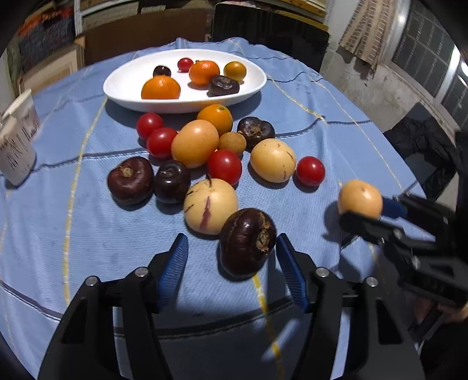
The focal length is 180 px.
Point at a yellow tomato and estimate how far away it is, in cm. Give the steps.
Location: (197, 140)
Edges: (179, 131), (210, 154)
Size in the image = √((210 − 179)² + (154 − 131)²) = 39 px
Actual size ≈ 3.1 cm
Distance = focal length × actual size / size in the image = 180 × 3.1 / 39 = 14.3 cm
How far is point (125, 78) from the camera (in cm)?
22.2
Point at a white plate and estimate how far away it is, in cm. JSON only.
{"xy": [122, 86], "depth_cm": 21.1}
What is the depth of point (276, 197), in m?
0.161
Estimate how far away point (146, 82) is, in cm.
15.8
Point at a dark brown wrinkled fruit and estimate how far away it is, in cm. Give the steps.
Location: (247, 236)
Edges: (227, 272), (263, 212)
Size in the image = √((263 − 227)² + (272 − 212)²) = 70 px
Actual size ≈ 4.4 cm
Distance = focal length × actual size / size in the image = 180 × 4.4 / 70 = 11.3 cm
